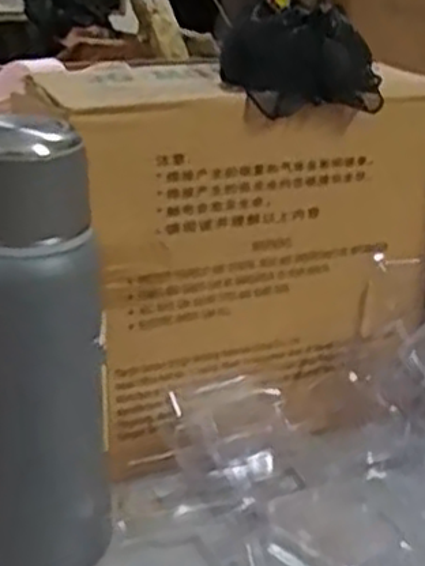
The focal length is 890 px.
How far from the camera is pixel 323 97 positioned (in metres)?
0.588

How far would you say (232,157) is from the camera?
589 millimetres

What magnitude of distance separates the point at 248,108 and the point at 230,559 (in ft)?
0.949

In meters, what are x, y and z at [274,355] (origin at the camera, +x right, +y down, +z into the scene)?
(0.047, 0.055, 0.665)

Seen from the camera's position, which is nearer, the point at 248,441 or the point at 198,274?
the point at 198,274

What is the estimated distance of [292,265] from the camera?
639 mm

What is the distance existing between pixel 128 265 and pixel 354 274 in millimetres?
174

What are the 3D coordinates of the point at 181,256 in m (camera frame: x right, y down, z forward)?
(-0.019, -0.018, 0.605)

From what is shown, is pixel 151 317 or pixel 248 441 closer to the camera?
pixel 151 317

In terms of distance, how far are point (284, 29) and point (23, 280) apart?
23.1 centimetres

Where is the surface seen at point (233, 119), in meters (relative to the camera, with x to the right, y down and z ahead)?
(0.015, -0.106, 0.580)

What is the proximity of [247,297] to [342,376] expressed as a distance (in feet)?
0.373

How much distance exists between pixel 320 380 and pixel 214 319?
0.362 feet

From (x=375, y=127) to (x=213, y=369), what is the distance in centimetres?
21.0

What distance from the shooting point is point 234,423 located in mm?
672

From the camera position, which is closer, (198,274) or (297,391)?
(198,274)

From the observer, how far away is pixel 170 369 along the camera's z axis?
25.09 inches

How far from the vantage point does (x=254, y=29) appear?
23.39 inches

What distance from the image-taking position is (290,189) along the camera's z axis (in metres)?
0.616

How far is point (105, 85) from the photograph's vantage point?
0.631 m

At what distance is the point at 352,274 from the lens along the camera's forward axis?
0.659 metres
